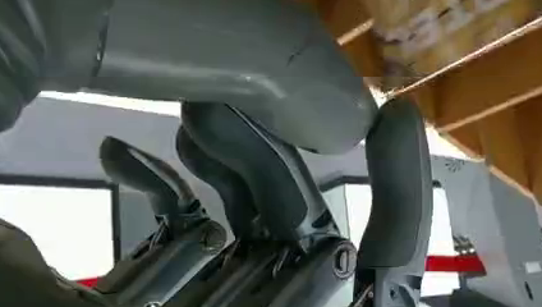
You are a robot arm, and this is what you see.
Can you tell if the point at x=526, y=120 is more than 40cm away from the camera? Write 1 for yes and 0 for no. 0
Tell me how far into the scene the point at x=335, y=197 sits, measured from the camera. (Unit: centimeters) 353.4cm
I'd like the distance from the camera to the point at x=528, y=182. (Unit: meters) 0.221m
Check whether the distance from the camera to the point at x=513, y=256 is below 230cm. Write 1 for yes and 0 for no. 1
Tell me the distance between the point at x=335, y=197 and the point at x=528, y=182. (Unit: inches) 131.5in
